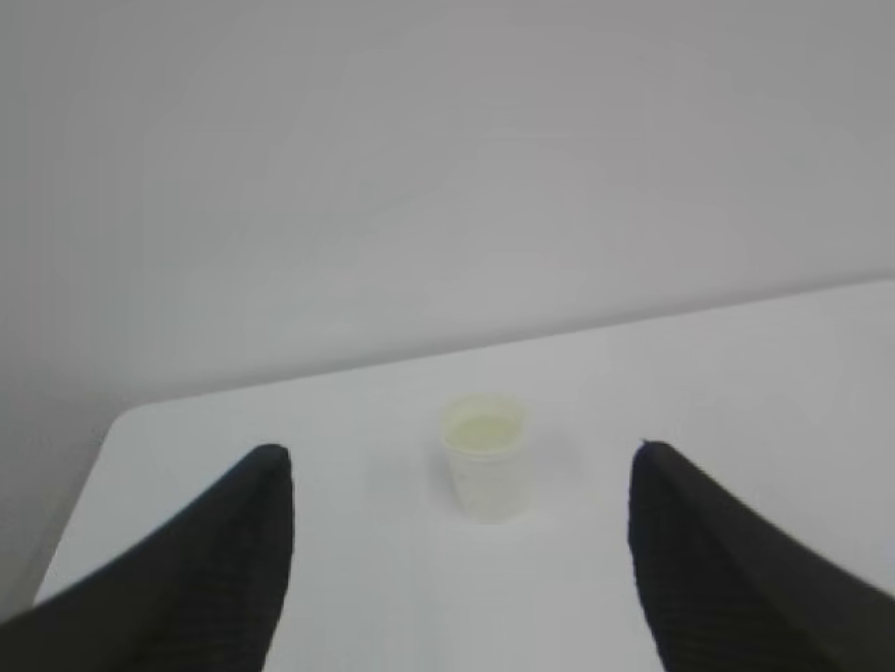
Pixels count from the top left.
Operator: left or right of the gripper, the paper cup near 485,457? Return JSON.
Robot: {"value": "right"}
